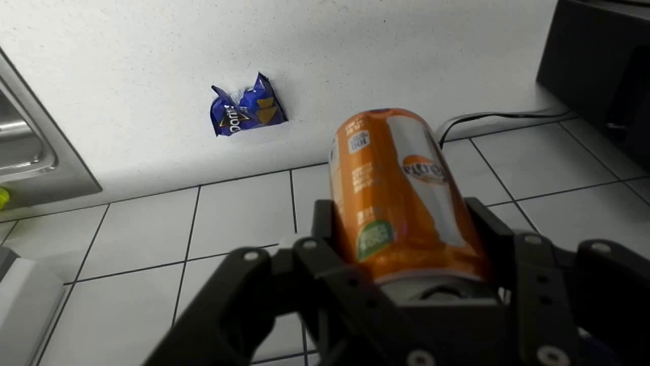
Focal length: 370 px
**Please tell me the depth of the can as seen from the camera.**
approximately 13.5 cm

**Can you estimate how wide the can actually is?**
approximately 4.9 cm

